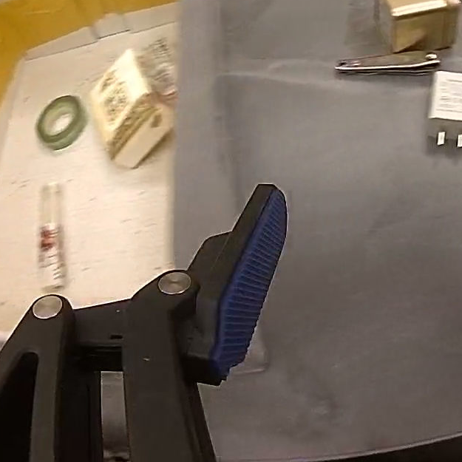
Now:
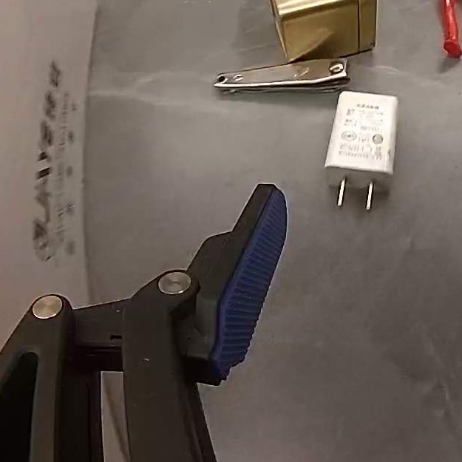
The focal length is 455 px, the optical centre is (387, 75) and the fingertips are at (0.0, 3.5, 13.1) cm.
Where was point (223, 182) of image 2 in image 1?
[348, 136]
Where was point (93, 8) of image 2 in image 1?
[218, 10]
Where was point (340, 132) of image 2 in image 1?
[438, 96]
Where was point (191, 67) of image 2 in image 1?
[312, 56]
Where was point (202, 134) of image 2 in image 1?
[327, 104]
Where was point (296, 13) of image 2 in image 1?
[405, 16]
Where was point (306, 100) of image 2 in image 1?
[407, 79]
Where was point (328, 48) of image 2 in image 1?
[422, 44]
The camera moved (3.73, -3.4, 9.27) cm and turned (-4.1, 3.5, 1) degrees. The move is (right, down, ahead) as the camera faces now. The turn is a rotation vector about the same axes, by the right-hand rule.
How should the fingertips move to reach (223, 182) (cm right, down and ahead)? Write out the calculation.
In image 1: (348, 136)
Lens distortion: too large to triangulate
Depth ≈ 21.1 cm
Right of the camera ≈ -8.1 cm
Down from the camera ≈ 5.3 cm
From the fingertips = (right, down, depth) − fingertips = (-8.1, 5.3, 21.1) − (0.0, 3.5, 13.1) = (-8.1, 1.8, 8.0) cm
Between the fingers? no
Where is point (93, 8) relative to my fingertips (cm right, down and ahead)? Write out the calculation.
In image 1: (218, 10)
Lens distortion: too large to triangulate
Depth ≈ 27.3 cm
Right of the camera ≈ -20.9 cm
Down from the camera ≈ -4.8 cm
From the fingertips = (right, down, depth) − fingertips = (-20.9, -4.8, 27.3) − (0.0, 3.5, 13.1) = (-20.9, -8.3, 14.2) cm
Between the fingers? no
